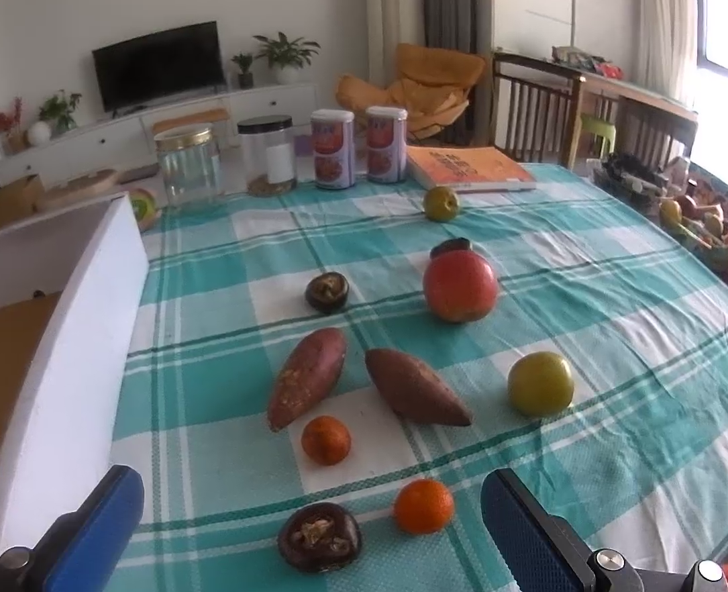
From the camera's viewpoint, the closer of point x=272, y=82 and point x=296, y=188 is point x=296, y=188.
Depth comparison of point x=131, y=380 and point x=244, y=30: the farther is point x=244, y=30.
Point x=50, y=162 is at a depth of 2.14 m.
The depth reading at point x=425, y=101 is 1.95 m.
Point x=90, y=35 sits 1.92 m from the camera.
